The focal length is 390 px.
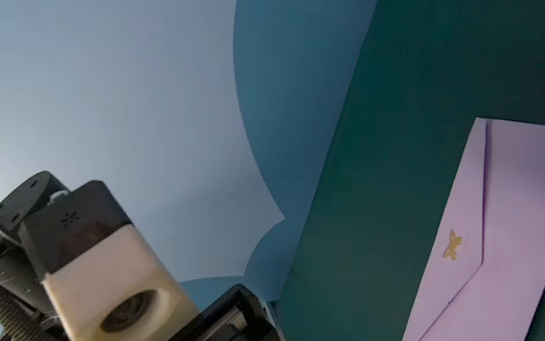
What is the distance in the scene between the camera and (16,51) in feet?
1.678

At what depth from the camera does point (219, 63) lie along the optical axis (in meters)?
0.586

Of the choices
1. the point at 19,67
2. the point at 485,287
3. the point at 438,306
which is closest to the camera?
the point at 485,287

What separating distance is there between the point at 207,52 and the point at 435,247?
15.55 inches

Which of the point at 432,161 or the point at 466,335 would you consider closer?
the point at 466,335

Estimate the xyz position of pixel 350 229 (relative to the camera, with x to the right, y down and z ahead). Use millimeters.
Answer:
(104, 75, 531)

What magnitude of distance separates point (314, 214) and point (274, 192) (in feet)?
0.246

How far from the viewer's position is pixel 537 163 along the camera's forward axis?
312 mm

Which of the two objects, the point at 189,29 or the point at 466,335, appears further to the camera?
the point at 189,29

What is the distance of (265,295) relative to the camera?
0.711 metres

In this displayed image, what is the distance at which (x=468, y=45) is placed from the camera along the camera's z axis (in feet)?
1.349

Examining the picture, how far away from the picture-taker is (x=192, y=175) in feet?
2.030

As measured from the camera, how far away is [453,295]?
350 millimetres

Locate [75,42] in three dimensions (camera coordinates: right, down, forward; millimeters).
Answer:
(-278, -167, 530)

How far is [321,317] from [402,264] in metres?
0.177

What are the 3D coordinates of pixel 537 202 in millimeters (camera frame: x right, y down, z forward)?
(195, 23, 304)

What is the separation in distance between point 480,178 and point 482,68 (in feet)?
0.334

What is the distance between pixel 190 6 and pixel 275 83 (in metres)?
0.163

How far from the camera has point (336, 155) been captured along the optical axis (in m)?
0.621

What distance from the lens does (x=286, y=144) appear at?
64.1cm

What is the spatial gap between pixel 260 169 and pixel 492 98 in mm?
355

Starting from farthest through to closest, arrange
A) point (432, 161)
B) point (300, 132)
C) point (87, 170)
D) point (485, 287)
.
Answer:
point (300, 132), point (87, 170), point (432, 161), point (485, 287)

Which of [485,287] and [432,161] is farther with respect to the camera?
[432,161]
